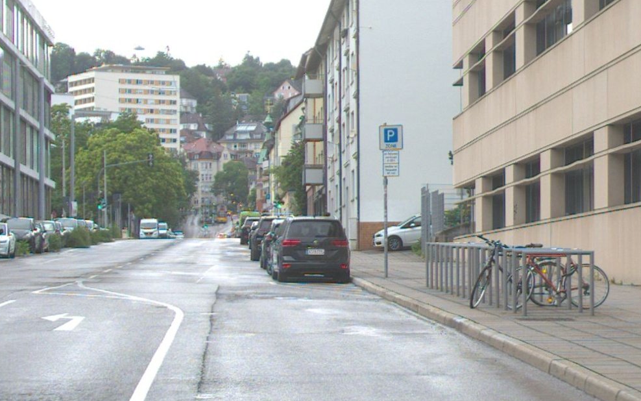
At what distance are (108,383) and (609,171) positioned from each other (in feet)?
119

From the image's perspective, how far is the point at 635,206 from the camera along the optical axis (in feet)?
149

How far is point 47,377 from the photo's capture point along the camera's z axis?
2034 centimetres

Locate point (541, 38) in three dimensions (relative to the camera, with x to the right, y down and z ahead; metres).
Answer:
(5.94, -4.32, 59.64)

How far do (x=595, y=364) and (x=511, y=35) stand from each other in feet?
155

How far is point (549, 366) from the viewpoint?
70.1 feet

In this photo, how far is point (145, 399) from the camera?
712 inches

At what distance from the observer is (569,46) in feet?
180

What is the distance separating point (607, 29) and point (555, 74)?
828 cm

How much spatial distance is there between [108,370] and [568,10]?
123ft

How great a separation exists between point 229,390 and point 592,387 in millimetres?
3135

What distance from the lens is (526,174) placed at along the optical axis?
62779 millimetres

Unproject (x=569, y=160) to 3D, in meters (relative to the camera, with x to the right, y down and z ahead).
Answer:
(6.14, -0.99, 54.63)

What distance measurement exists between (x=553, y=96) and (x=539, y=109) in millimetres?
2725

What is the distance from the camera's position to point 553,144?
57409mm

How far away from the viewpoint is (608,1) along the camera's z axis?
4931 centimetres

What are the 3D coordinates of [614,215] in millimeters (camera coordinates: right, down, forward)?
(6361, 307, 47960)

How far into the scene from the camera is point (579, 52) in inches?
2077
